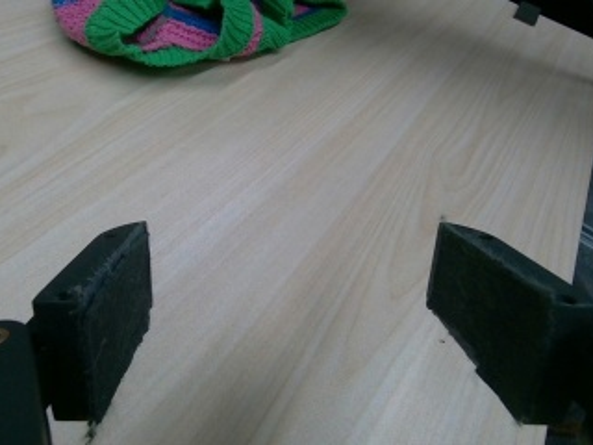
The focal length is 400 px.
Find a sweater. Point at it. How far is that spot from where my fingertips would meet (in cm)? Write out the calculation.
Where the fingertips would meet: at (290, 249), depth ≈ 11.4 cm
Sweater: at (188, 28), depth ≈ 22.9 cm
Ahead = object depth - fingertip depth = 22.9 - 11.4 = 11.5 cm
Right of the fingertips ≈ -4.8 cm
Down from the fingertips ≈ -11.8 cm
Distance = √(ahead² + right² + down²) = √(11.5² + (-4.8)² + (-11.8)²) = 17.2 cm
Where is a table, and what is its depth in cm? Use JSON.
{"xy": [252, 214], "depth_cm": 17.8}
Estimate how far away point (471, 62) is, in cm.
30.4
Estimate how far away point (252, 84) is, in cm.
23.5
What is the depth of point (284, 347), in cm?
14.4
